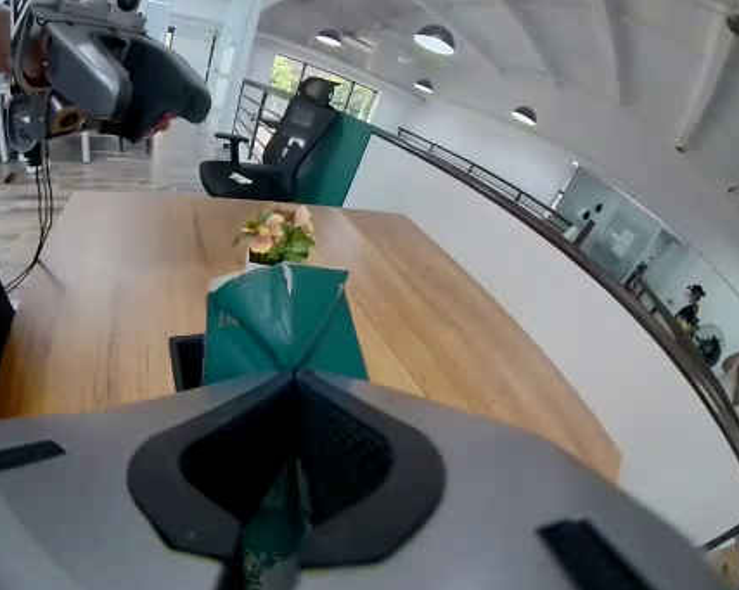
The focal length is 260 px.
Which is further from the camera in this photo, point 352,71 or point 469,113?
point 469,113

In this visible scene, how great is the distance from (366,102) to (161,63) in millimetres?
6164

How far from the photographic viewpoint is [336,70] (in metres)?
4.07

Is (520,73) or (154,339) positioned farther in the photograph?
(520,73)

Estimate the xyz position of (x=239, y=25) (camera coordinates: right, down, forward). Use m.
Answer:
(-1.391, -3.250, 1.824)

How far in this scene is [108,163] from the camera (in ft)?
4.66

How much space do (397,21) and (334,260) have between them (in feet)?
19.27

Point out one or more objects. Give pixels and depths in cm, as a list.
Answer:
- tissue pack (282,310): 12.3 cm

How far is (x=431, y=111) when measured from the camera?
18.042 feet

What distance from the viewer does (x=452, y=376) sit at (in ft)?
1.54

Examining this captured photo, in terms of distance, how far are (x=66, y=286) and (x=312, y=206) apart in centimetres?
59.9

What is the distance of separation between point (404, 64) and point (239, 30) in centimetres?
385.6

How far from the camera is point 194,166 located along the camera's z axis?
207.0cm

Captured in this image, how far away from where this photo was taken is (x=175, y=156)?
6.742 feet

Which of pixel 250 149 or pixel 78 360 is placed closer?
pixel 78 360

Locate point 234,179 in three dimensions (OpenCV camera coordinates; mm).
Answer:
(-773, -668, 1272)

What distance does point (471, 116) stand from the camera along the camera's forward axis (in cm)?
503.0

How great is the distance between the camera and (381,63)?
421.2 centimetres
